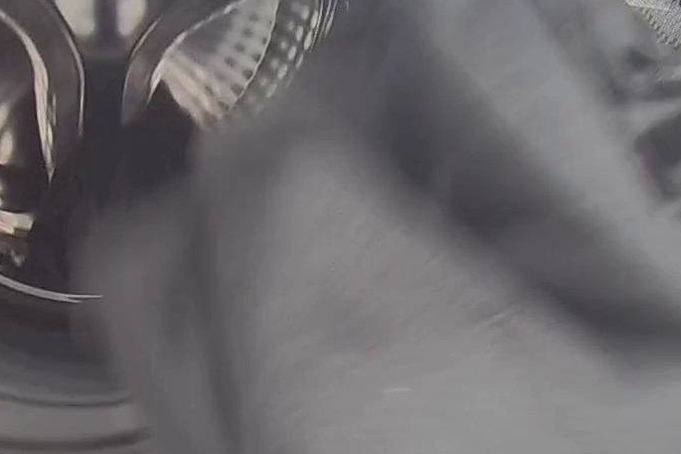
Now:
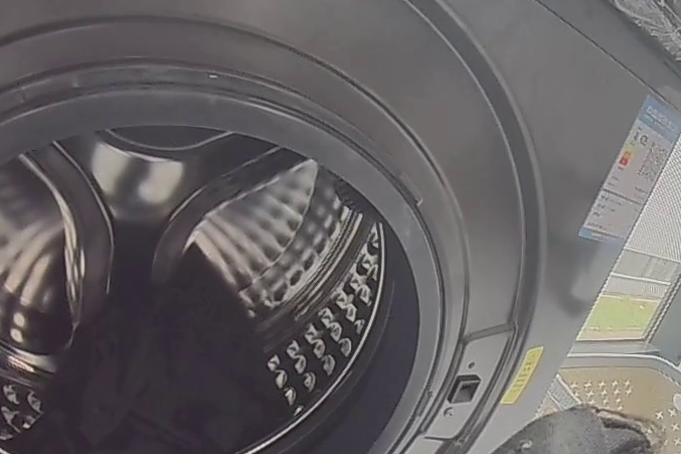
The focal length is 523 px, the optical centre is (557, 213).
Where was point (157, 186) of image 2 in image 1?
[123, 18]
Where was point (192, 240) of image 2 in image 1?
[159, 76]
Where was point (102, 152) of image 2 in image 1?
out of view
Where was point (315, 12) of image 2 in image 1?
out of view
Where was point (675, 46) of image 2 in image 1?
out of view
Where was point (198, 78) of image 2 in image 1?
out of view
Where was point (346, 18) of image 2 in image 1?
out of view
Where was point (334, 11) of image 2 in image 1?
out of view
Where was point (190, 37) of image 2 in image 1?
out of view
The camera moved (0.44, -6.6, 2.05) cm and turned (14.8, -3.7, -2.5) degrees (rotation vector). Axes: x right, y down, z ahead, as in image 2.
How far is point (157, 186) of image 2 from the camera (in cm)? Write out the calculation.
In image 1: (123, 18)
Lens distortion: too large to triangulate
Estimated depth: about 40.6 cm
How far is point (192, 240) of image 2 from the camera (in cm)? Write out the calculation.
In image 1: (159, 76)
Lens distortion: too large to triangulate
Estimated depth: about 45.0 cm
